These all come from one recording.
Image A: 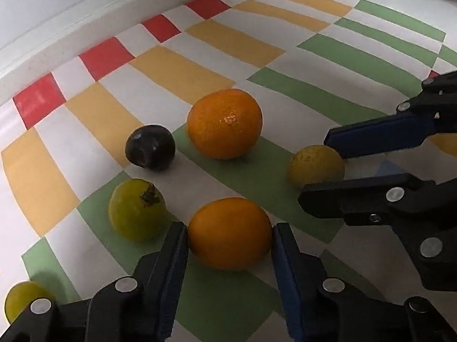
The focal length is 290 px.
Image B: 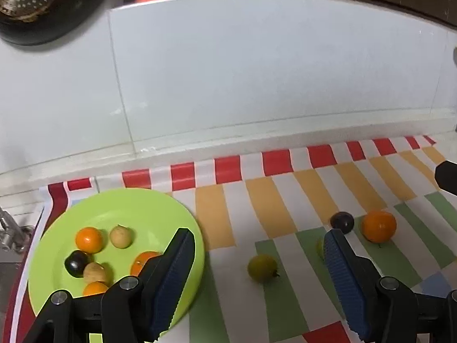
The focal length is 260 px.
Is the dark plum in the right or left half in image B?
right
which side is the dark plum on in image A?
left
